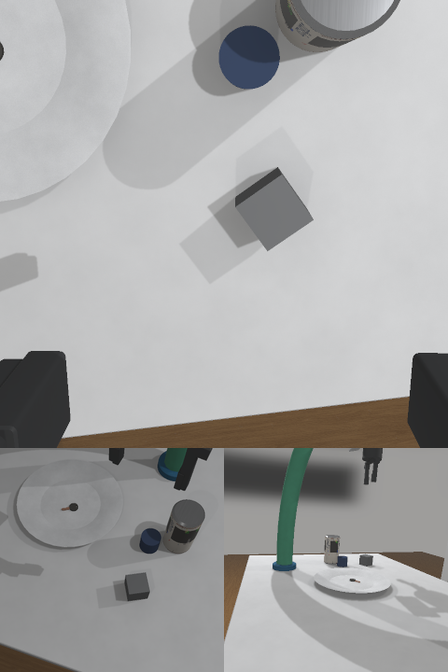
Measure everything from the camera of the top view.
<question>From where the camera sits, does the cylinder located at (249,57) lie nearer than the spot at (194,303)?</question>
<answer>Yes</answer>
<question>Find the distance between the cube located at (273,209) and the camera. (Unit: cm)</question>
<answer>42.2</answer>
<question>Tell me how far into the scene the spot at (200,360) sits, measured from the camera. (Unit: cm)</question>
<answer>49.8</answer>
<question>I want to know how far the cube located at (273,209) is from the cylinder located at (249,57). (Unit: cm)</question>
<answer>11.2</answer>
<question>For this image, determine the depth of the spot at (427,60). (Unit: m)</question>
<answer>0.435</answer>
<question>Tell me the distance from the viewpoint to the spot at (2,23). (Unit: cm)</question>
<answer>43.3</answer>
